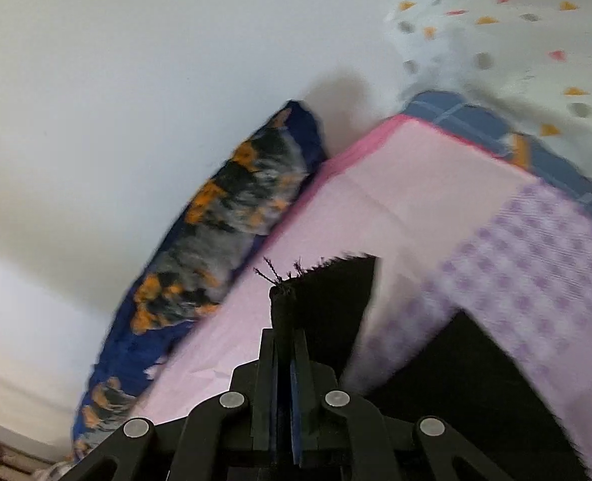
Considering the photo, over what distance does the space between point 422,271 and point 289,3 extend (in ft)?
1.539

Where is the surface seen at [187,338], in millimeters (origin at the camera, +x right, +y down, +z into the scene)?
(-195, 177, 520)

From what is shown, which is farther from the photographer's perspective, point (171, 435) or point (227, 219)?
point (227, 219)

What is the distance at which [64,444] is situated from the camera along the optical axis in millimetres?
742

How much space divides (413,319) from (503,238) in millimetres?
113

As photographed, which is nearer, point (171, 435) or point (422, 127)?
point (171, 435)

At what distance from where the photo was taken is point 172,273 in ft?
1.464

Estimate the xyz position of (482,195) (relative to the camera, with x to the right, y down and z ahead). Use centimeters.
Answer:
(19.8, -5.0, 28.5)

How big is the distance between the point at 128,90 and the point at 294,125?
27.5cm

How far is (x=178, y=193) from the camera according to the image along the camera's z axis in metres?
0.520

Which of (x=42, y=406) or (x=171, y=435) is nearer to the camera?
(x=171, y=435)

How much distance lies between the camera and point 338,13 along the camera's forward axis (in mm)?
446

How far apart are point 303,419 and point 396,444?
0.025 metres

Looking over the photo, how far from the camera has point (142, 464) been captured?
49 mm

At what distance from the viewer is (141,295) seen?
45.8 cm

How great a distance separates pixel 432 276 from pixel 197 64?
0.451 metres

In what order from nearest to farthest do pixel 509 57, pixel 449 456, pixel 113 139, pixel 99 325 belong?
1. pixel 449 456
2. pixel 509 57
3. pixel 113 139
4. pixel 99 325

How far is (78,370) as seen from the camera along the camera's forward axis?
619 mm

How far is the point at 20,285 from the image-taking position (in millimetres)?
461

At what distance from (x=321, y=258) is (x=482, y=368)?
244 mm

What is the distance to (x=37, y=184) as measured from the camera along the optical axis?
15.81 inches

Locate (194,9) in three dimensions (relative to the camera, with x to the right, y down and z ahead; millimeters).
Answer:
(-153, -371, 373)

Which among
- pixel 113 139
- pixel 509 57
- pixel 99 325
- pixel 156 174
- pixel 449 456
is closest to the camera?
pixel 449 456
